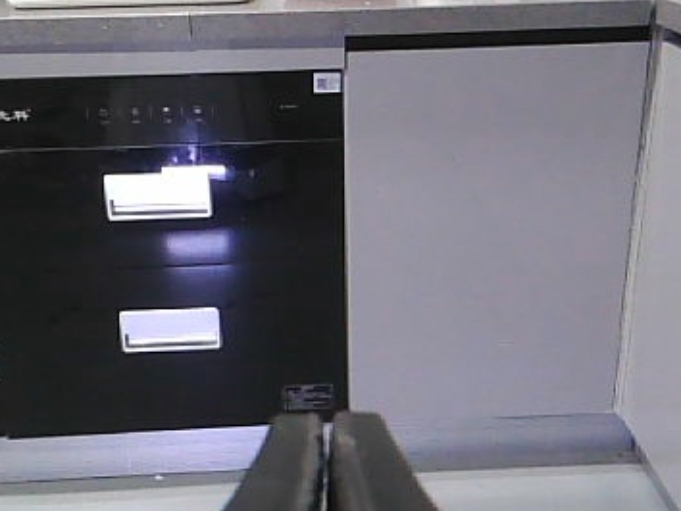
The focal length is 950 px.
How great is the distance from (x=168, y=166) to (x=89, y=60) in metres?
0.19

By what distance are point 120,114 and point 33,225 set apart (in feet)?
0.76

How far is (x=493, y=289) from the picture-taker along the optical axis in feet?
5.18

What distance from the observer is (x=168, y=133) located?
1.45m

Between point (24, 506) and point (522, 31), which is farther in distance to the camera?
point (24, 506)

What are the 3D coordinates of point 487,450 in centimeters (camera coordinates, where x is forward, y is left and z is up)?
(171.4, -26.2, -34.9)

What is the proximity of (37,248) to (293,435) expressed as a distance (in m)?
1.48

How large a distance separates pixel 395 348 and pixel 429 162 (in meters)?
0.33

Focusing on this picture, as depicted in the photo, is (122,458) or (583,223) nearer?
(583,223)

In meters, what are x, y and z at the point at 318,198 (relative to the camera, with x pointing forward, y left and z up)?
(1.502, 0.036, 0.089)

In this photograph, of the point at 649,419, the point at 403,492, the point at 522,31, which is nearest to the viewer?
the point at 403,492

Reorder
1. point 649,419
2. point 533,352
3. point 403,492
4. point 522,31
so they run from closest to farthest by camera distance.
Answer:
point 403,492, point 522,31, point 649,419, point 533,352

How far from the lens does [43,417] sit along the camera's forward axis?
1638mm

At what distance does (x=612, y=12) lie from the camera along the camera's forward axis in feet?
4.61

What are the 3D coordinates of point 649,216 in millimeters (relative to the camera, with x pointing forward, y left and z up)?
(1490, -477, 61)

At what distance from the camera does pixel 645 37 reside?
1426mm

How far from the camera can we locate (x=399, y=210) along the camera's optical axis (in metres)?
1.52

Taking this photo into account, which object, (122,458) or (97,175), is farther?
(122,458)

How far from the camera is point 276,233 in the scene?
152.3cm

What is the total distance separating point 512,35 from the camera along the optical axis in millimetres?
1419

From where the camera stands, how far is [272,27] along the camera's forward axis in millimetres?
1386

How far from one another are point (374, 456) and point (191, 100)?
4.487ft

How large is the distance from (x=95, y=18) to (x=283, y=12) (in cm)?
27.0
